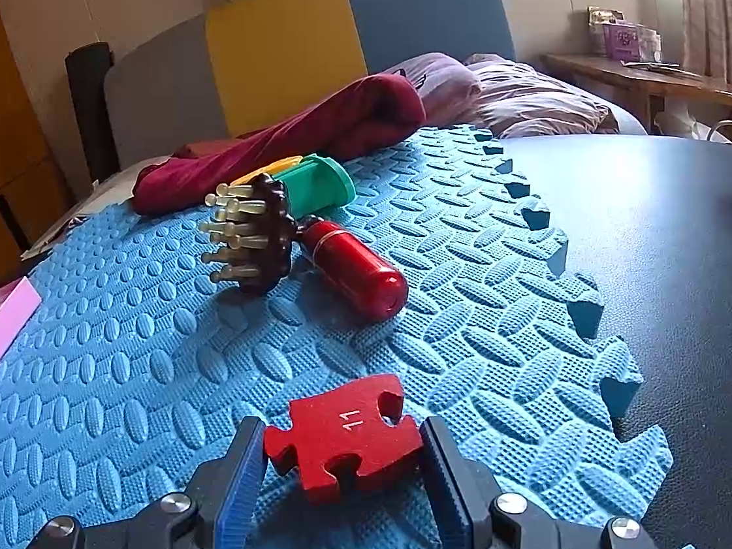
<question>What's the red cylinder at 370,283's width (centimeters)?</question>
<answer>2.3 cm.</answer>
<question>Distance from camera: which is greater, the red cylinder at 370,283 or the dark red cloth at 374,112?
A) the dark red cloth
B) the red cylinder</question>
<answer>A) the dark red cloth</answer>
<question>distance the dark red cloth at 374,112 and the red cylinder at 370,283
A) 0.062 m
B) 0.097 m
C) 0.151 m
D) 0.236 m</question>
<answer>D) 0.236 m</answer>
